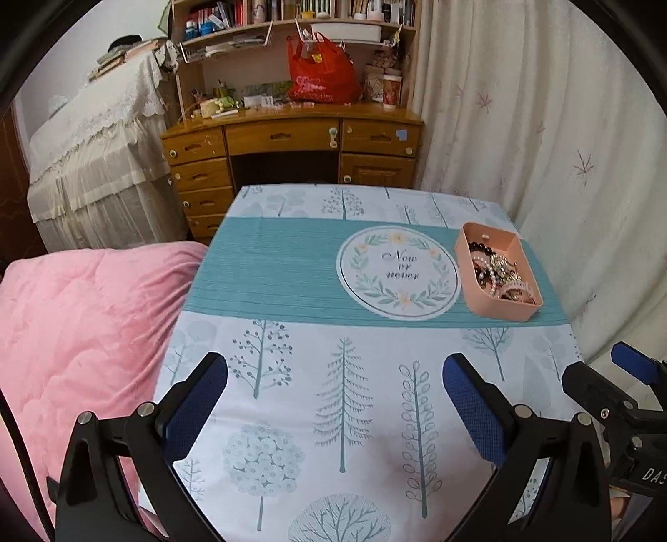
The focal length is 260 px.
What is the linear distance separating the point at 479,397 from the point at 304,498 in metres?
0.232

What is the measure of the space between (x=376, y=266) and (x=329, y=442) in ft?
0.885

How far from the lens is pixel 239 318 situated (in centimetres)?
34.0

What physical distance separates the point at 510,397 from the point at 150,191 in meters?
1.516

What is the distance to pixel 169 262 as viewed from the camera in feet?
1.907

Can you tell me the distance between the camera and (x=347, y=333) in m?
0.329

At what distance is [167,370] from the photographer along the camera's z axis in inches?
11.02

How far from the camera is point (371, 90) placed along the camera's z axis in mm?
1086

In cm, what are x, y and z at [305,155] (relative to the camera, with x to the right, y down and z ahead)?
(-12.4, -58.7, 108.4)

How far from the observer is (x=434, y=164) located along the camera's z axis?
2.917 feet

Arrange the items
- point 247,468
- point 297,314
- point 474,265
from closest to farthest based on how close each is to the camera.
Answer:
point 247,468 < point 297,314 < point 474,265

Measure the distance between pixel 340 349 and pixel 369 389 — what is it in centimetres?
6.3

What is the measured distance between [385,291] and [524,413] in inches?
12.44

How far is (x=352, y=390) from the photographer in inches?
11.00

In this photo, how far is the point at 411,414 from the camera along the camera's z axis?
258mm

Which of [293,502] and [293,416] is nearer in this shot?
[293,502]

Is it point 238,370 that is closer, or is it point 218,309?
point 238,370

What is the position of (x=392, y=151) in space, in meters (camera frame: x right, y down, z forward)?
(0.265, -0.570, 0.997)

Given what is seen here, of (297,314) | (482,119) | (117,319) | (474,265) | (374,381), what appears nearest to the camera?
(374,381)

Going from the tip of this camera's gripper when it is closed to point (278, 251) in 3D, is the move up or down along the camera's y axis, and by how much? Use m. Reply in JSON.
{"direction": "up", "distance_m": 0.088}

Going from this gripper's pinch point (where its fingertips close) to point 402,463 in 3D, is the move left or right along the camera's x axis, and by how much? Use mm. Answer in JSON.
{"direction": "right", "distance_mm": 76}

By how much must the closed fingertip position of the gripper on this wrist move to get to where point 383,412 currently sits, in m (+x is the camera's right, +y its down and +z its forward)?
(0.059, 0.112, 0.130)

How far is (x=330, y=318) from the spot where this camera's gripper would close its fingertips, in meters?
0.213

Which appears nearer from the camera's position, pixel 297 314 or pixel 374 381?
pixel 374 381

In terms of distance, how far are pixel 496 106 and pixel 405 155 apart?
534 mm

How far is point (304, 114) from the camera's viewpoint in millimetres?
879

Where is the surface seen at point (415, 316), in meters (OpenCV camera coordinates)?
(0.117, 0.047, 0.347)
